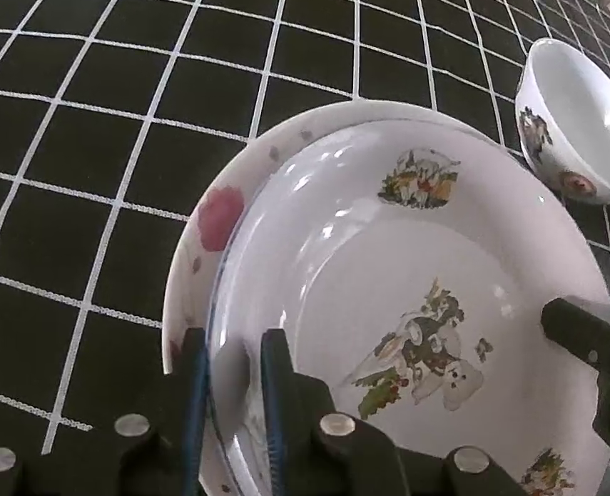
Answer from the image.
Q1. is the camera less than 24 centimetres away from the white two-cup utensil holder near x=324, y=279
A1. not visible

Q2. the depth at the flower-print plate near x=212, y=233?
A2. 13.3 centimetres

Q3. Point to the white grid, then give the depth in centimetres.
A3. x=174, y=55, 20.9 centimetres

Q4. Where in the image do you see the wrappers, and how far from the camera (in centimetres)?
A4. no wrappers in this image

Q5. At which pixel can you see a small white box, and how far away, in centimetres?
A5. not in the image

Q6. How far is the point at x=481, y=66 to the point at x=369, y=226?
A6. 19.5 centimetres

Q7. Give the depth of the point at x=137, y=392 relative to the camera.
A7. 15.0 centimetres

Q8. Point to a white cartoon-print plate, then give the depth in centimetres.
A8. x=405, y=289, 16.4 centimetres

